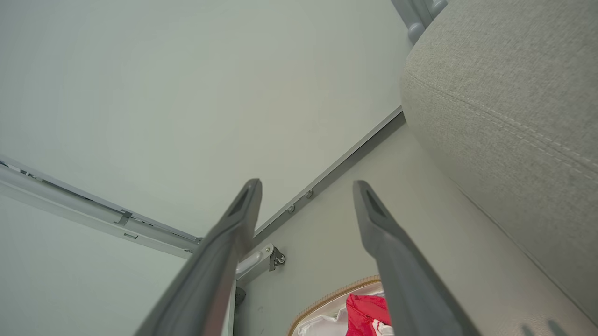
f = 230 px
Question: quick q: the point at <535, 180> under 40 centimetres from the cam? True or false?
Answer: true

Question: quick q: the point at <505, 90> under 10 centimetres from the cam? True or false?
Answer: false

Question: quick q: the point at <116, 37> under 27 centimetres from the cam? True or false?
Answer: false

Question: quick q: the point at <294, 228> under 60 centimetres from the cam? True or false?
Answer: false

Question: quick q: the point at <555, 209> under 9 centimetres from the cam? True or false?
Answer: false

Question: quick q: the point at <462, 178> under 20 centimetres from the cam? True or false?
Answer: false

